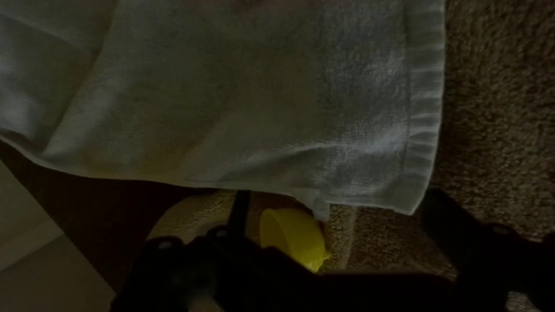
**Which of the spot at pixel 390,193 and the spot at pixel 517,89 is the camera farther from? Reply in plain English.**
The spot at pixel 390,193.

**What is the depth value of the spot at pixel 338,53? No need to be exact. Reply in plain English.**
Close to 7 inches.

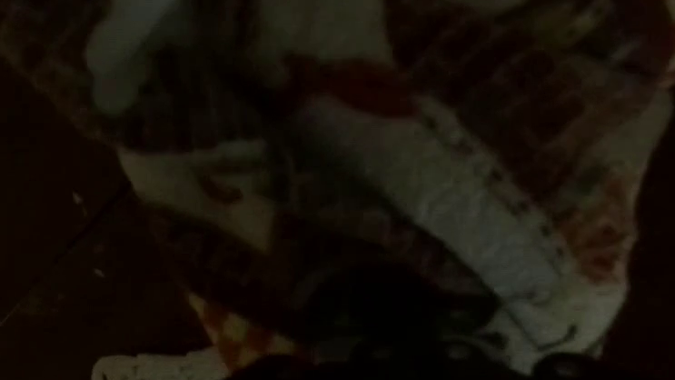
**Which of the spot at pixel 119,131 and the spot at pixel 674,153 is the camera farther from? Reply in plain English.**
The spot at pixel 674,153.

**What is the depth value of the spot at pixel 654,187? No need to be exact. Reply in plain English.**
Close to 7 inches.

